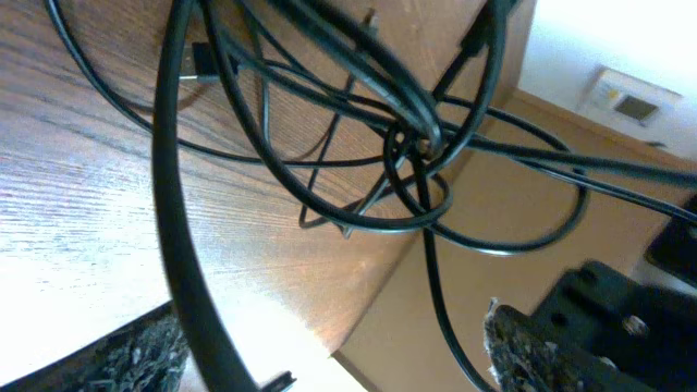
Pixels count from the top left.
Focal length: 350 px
Q1. Would you say the spot at (20, 127) or the spot at (125, 254) is farther from the camera? Reply in plain English.
A1. The spot at (125, 254) is farther.

Q2. If you stretched a string from the spot at (602, 247) straight to the spot at (75, 38), how long would it be? A rough figure will do. Reply in plain English.
A2. They're about 96 cm apart.

Q3. What distance separates the spot at (653, 273) from the camera? A rough figure will do. Reply in plain English.
A3. Roughly 17 cm from the viewpoint.

Q4. Tell which is farther away: the spot at (75, 38) or the spot at (606, 112). Reply in plain English.
A4. It would be the spot at (606, 112).

